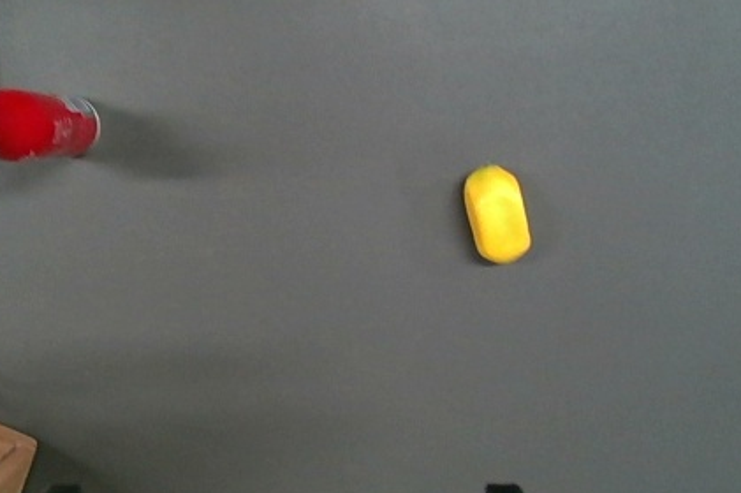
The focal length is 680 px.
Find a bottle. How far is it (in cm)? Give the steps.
Position in the image: (13, 124)
Endpoints: (13, 90), (13, 161)
Size in the image = 161 − 90 = 71 px
Actual size ≈ 5.0 cm
Distance = focal length × actual size / size in the image = 680 × 5.0 / 71 = 47.9 cm
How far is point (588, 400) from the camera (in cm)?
63.6
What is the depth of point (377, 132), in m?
0.589
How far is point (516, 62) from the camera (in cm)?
57.6
